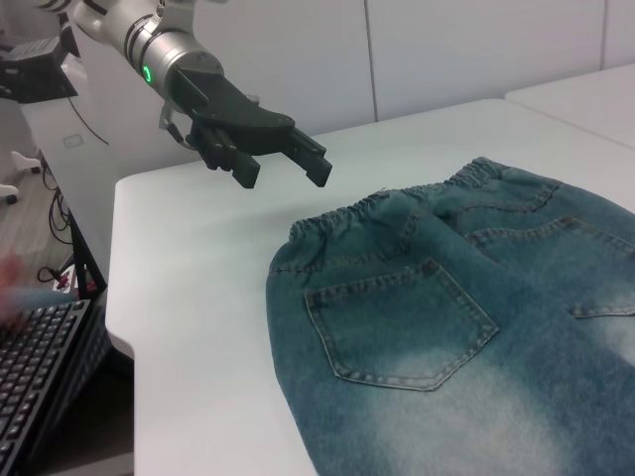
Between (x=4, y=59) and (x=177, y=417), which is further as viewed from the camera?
(x=4, y=59)

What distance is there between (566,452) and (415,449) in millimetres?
83

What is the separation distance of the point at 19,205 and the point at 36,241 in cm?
59.7

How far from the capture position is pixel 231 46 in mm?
827

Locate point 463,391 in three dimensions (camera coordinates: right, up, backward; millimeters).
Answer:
(91, -99, -393)

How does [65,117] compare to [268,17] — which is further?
[65,117]

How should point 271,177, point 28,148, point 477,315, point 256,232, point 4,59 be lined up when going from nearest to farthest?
point 477,315
point 256,232
point 271,177
point 4,59
point 28,148

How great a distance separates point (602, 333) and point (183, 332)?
316 mm

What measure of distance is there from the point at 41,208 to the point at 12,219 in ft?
0.477

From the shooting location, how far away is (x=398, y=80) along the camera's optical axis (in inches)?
35.78

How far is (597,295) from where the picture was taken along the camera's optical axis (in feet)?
1.486

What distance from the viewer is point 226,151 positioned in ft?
1.597

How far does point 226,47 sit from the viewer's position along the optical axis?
32.51 inches

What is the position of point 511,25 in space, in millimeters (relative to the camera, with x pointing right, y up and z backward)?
(282, 323, -912)

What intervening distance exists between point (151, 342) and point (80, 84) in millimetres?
1259

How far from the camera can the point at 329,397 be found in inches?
15.82

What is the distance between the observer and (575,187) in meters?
0.603

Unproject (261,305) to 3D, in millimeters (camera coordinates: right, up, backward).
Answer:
(-54, -57, -514)

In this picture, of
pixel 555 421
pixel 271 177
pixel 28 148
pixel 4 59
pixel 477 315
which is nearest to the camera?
pixel 555 421

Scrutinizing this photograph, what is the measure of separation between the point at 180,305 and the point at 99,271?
1.458m

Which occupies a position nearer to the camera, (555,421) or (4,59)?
(555,421)

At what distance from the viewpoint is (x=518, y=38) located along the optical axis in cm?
92.5

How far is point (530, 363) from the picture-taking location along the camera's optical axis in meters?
0.399
